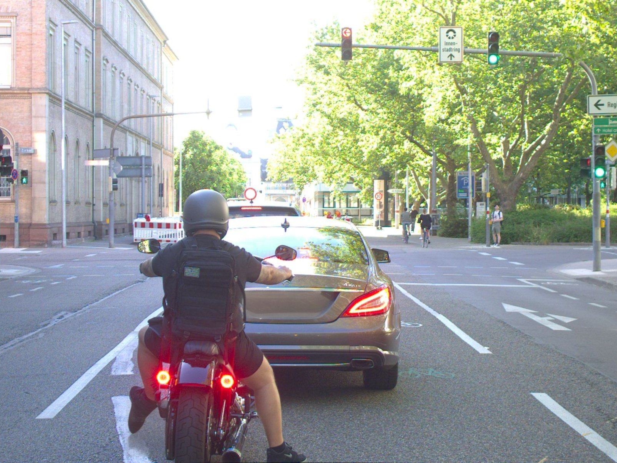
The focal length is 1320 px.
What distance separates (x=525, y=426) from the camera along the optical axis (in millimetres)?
9510

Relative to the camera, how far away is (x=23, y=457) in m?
8.29

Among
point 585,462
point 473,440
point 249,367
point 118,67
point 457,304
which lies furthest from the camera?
point 118,67

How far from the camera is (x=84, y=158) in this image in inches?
2226

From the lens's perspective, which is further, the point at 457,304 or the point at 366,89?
the point at 366,89

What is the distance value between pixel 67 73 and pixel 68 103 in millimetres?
1231

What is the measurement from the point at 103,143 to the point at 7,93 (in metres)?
12.1

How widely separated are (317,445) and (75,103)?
43.5 m

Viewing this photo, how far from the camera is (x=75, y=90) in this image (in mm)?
50749

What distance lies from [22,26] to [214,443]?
46.0m

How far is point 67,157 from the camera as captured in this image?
5297cm

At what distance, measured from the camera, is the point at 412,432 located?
9182 mm

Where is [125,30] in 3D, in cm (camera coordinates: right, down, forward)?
(-950, -1039, 6860)

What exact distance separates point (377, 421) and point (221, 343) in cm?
287

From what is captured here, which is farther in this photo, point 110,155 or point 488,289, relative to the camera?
point 110,155

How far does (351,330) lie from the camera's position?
9.90m

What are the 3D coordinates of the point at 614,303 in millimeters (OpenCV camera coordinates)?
(5274, 1222, 22825)

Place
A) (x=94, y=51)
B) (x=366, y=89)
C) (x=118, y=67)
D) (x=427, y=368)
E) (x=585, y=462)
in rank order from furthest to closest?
(x=366, y=89)
(x=118, y=67)
(x=94, y=51)
(x=427, y=368)
(x=585, y=462)

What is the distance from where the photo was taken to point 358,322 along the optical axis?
9815 millimetres

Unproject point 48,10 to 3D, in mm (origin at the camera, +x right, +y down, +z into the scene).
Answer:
(-9911, -8376, 50307)

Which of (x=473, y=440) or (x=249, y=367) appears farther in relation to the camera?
(x=473, y=440)

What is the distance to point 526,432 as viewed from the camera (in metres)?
9.16

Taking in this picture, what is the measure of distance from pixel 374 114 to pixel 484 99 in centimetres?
1892
